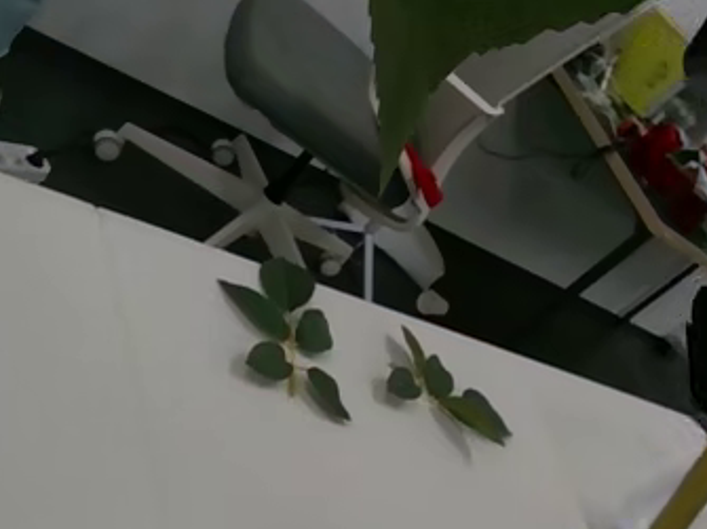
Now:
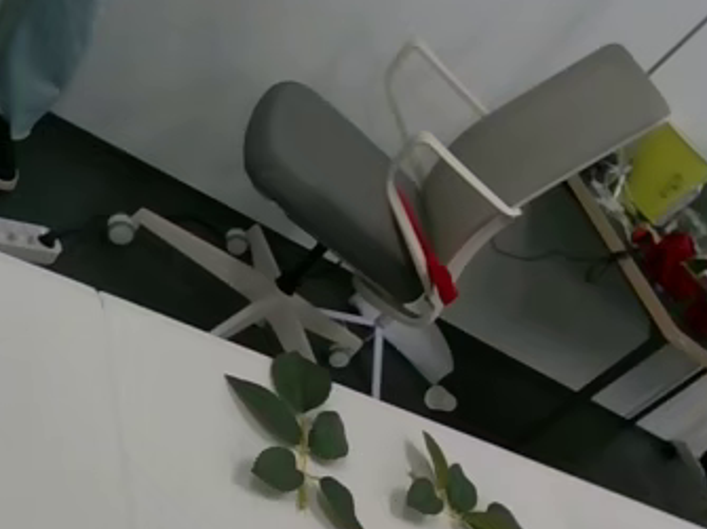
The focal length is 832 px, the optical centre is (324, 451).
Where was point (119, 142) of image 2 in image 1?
[98, 54]
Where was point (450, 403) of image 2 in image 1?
[442, 307]
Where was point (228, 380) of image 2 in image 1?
[221, 284]
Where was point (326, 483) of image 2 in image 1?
[312, 373]
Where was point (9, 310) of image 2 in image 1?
[22, 228]
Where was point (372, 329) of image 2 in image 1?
[362, 236]
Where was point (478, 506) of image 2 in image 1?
[454, 392]
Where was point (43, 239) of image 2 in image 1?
[31, 159]
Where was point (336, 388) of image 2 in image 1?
[319, 288]
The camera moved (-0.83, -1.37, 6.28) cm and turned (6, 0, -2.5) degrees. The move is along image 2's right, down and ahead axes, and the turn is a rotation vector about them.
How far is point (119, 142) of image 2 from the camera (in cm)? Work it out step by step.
In image 1: (98, 54)
Lens distortion: small
Corrected for the turn = (98, 54) rotated by (-6, 0, 2.5) degrees = (123, 147)
Parallax in y = 147 - 142 = 5 px, too small to triangulate
Estimated depth ~ 202.7 cm
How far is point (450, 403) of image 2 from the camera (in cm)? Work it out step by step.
In image 1: (442, 307)
Lens distortion: small
Corrected for the turn = (442, 307) rotated by (-6, 0, 2.5) degrees = (445, 401)
Parallax in x = 445 - 450 = -5 px, too small to triangulate
Estimated depth ~ 250.2 cm
